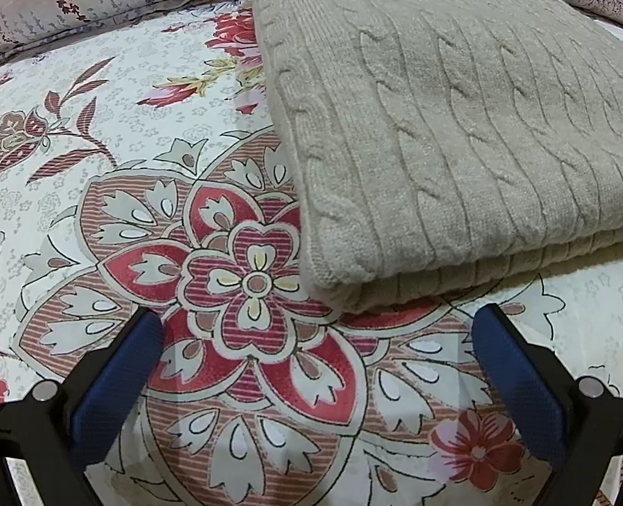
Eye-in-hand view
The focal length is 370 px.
Query: Is distance camera to the point at <246, 341> smaller than 0.08m? Format: JSON
Result: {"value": false}
Query: farther from camera: the point at <374, 114> than the point at <122, 107>? Format: JSON
Result: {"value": false}
Query: Which one is farther, camera-wise: the point at <516, 105> or the point at <509, 367>? Format: JSON
Result: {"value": "point at <516, 105>"}
Query: The point at <532, 346> — depth, in m? Roughly is fine. Format: JSON
Result: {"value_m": 0.08}
